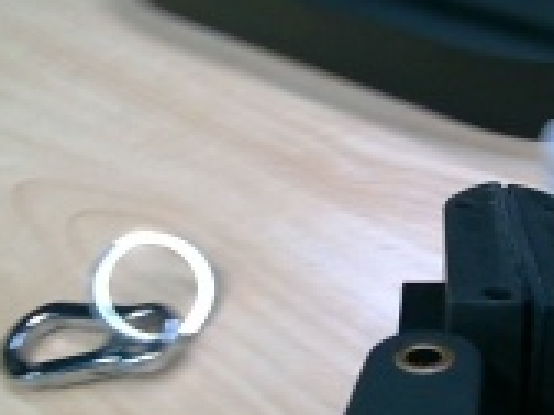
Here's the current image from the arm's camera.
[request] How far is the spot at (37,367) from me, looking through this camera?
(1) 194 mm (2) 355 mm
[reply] 1
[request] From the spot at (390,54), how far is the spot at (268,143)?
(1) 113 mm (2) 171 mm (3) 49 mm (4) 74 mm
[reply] 3
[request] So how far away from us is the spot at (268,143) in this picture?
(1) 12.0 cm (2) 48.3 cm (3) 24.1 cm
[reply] 3
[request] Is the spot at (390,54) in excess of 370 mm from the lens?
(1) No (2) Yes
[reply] 1
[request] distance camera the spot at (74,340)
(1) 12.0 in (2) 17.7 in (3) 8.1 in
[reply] 3
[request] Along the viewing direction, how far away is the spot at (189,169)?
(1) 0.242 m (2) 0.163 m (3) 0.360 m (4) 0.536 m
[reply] 1
